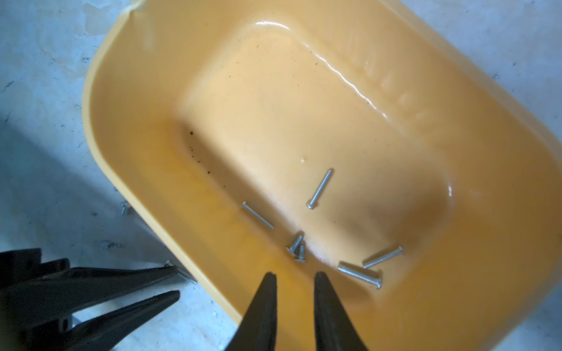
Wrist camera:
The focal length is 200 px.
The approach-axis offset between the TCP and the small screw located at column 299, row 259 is 5.1 cm.
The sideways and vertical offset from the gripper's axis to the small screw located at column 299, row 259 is 1.2 cm to the right and 4.0 cm down.
